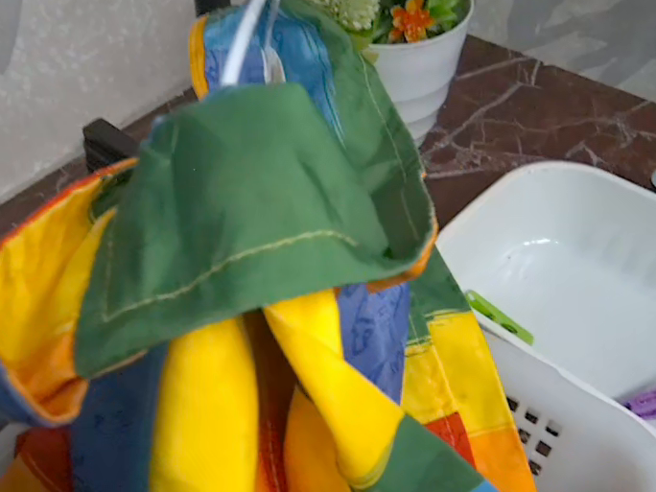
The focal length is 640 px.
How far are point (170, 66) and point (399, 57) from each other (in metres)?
0.298

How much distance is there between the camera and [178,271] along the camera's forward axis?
11.9 centimetres

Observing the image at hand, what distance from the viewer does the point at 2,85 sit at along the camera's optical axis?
1.832ft

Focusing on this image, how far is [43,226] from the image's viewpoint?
0.124 metres

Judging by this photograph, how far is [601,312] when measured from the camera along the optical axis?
0.496 m

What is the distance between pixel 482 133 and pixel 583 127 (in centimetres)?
8.8

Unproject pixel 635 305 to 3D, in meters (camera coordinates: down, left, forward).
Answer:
(0.041, -0.210, 0.501)

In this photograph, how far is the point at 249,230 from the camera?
0.400 feet

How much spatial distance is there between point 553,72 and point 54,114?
500mm

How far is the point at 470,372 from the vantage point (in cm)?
28.8

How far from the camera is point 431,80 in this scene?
552 mm

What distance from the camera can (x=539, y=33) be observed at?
776 millimetres

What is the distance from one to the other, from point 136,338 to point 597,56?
0.732 metres

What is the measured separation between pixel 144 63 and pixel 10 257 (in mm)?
606

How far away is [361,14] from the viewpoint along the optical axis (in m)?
0.496

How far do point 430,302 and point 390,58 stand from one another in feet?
0.874

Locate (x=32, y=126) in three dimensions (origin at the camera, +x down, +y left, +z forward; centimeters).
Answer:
(-11.0, 29.0, 59.8)

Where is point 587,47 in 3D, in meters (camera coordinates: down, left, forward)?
(-0.192, -0.260, 0.750)

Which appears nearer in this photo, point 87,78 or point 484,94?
point 87,78
